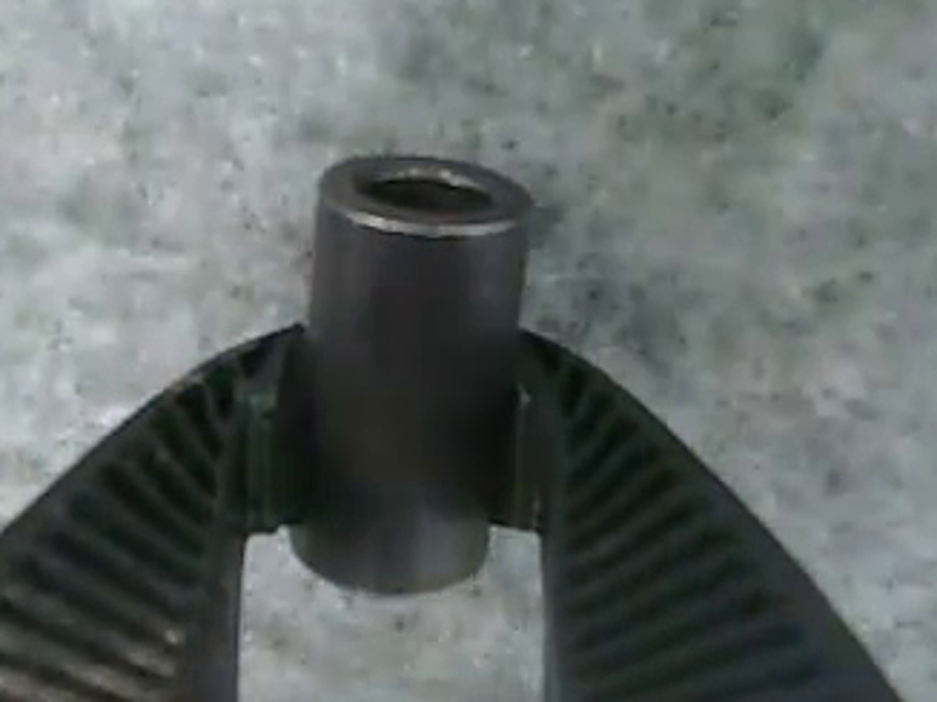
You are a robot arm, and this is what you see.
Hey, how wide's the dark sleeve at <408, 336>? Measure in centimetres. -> 1.8 centimetres
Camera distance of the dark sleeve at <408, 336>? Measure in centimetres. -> 10.7 centimetres
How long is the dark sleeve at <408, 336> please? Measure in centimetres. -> 3.9 centimetres
